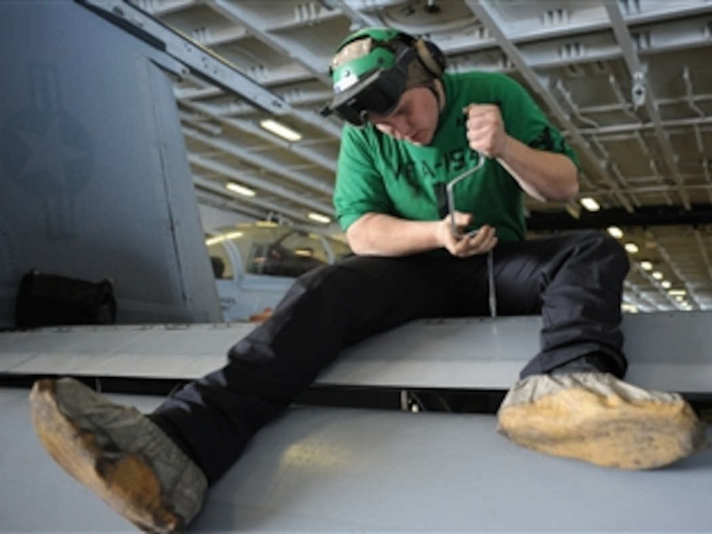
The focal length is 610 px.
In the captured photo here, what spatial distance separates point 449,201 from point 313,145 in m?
7.71

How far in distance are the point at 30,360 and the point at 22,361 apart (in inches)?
0.9

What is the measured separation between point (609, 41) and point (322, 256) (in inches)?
132

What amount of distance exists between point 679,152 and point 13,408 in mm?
8315

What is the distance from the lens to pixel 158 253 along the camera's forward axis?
9.58ft

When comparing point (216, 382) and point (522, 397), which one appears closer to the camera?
point (522, 397)

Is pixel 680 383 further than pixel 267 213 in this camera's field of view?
No

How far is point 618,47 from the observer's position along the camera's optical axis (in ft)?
17.8

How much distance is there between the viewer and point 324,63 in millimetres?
6025

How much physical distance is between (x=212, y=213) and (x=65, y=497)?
38.8 feet

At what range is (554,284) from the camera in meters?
1.31

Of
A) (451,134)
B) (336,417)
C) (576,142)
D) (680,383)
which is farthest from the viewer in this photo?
(576,142)

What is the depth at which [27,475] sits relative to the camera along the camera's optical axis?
1.25m

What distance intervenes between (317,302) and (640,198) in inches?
391

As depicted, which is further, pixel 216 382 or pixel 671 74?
pixel 671 74

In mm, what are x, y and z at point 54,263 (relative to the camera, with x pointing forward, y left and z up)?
(2507, 1236, 15)

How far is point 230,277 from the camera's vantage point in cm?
570

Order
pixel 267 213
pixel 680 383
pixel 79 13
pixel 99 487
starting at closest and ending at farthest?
1. pixel 99 487
2. pixel 680 383
3. pixel 79 13
4. pixel 267 213

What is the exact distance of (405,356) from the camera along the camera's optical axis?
1395mm

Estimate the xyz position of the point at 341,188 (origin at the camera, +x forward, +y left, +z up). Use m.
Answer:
(1.77, 0.04, 0.23)

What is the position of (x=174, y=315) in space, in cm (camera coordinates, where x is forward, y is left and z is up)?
(293, 87, -23)

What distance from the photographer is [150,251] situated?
287cm

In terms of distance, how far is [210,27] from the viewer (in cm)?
564
